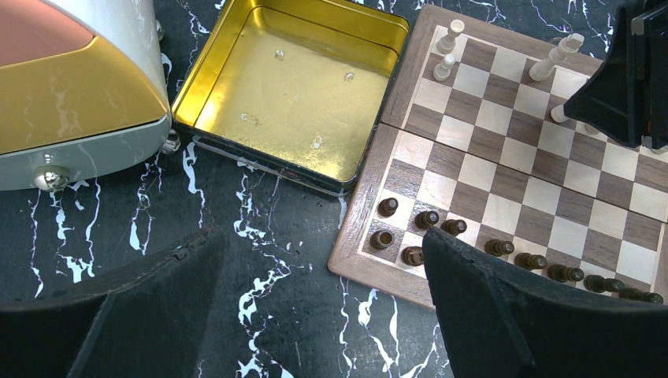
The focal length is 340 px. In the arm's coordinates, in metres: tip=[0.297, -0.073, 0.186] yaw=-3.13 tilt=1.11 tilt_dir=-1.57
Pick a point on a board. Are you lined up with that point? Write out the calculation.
Board: pixel (474, 159)
Going straight down, the gripper lands at: (320, 253)
Offset right in the picture ≈ 0.140 m
Offset up in the picture ≈ 0.083 m
Picture right, in the arm's axes = (cos(yaw), sin(yaw)) = (cos(-3.13), sin(-3.13)) = (-1.000, -0.012)
Picture up, in the arm's axes = (-sin(yaw), cos(yaw)) = (0.012, -1.000)
Move = offset right × picture right + offset up × picture up = 0.140 × (-1.000, -0.012) + 0.083 × (0.012, -1.000) = (-0.139, -0.085) m
Target = tip + move = (0.297, -0.073) + (-0.139, -0.085) = (0.158, -0.158) m
Length of the move = √((-0.139)² + (-0.085)²) = 0.163 m
Lined up (within 0.02 m)? 0.163 ≥ 0.02, so no
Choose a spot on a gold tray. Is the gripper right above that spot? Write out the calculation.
Gold tray: pixel (286, 83)
Going straight down, the gripper lands at: (320, 253)
Offset right in the picture ≈ -0.037 m
Offset up in the picture ≈ 0.171 m
Picture right, in the arm's axes = (cos(yaw), sin(yaw)) = (cos(-3.13), sin(-3.13)) = (-1.000, -0.012)
Picture up, in the arm's axes = (-sin(yaw), cos(yaw)) = (0.012, -1.000)
Move = offset right × picture right + offset up × picture up = -0.037 × (-1.000, -0.012) + 0.171 × (0.012, -1.000) = (0.039, -0.171) m
Target = tip + move = (0.297, -0.073) + (0.039, -0.171) = (0.336, -0.244) m
Length of the move = √(0.039² + (-0.171)²) = 0.175 m
Lined up (within 0.02 m)? 0.175 ≥ 0.02, so no
